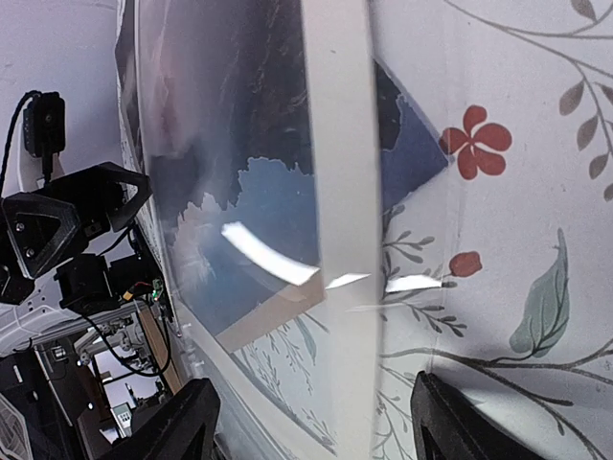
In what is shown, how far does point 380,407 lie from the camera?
0.114 m

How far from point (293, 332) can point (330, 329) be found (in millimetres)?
32

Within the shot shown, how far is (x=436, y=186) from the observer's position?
0.246 ft

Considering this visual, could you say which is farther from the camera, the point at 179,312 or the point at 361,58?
the point at 179,312

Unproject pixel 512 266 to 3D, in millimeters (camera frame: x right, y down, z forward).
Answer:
(46, 9, 64)

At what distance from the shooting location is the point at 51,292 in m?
0.376

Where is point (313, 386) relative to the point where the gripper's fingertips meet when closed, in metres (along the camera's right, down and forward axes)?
(0.001, 0.028, 0.059)

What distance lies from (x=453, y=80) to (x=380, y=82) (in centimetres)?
2.1

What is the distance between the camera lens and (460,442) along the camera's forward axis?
6.1 centimetres

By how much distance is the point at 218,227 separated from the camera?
19.0 cm

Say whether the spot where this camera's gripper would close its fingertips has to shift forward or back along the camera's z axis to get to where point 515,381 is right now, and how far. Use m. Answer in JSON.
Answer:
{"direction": "back", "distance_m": 0.026}

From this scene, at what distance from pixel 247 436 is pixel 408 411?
30.1 centimetres

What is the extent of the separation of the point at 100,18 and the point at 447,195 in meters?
0.627

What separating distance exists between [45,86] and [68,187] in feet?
1.173

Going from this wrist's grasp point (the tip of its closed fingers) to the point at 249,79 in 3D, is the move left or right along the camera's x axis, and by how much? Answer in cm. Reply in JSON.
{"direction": "left", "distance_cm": 2.6}

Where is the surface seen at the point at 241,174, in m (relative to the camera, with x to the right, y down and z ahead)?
(-0.031, -0.025, 0.150)

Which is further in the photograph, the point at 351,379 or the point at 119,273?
the point at 119,273

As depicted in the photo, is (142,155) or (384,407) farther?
(142,155)

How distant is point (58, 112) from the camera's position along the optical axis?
21.2cm

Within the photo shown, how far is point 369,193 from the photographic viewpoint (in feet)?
0.304

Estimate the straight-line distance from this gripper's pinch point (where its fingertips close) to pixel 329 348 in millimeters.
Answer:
38

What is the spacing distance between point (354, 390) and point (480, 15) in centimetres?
13.5

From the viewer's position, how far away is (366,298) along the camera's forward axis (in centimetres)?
10.6

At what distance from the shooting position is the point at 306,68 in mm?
98

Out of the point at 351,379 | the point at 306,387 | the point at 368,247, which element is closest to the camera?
the point at 368,247

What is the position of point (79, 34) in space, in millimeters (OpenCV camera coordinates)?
(-394, -333, 396)

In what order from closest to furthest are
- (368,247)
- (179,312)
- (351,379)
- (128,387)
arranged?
(368,247)
(351,379)
(179,312)
(128,387)
